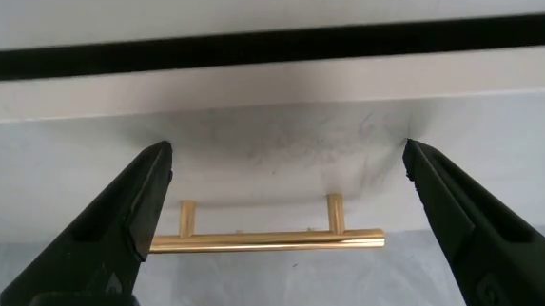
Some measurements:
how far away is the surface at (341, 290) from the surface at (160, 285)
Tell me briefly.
~378mm

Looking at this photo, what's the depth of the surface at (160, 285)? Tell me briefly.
Approximately 654mm.

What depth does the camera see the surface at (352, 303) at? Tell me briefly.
About 611mm from the camera.

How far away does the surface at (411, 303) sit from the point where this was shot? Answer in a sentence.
It's 604mm away.

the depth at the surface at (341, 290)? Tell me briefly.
About 622mm from the camera.

